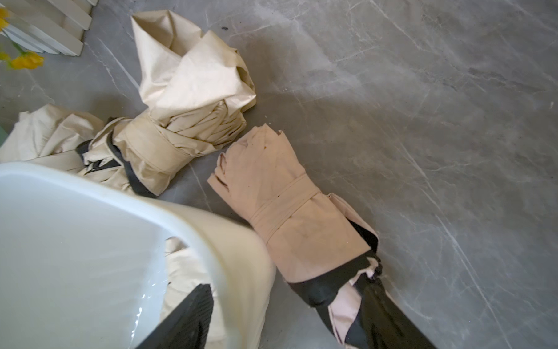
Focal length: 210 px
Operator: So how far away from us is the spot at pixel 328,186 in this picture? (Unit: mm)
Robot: 213
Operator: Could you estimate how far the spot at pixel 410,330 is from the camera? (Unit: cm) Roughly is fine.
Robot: 7
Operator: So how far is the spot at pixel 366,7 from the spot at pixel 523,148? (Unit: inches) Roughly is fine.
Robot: 8
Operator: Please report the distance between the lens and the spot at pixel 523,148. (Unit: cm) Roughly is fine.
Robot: 19
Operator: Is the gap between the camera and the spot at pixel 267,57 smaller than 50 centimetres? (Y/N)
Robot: Y
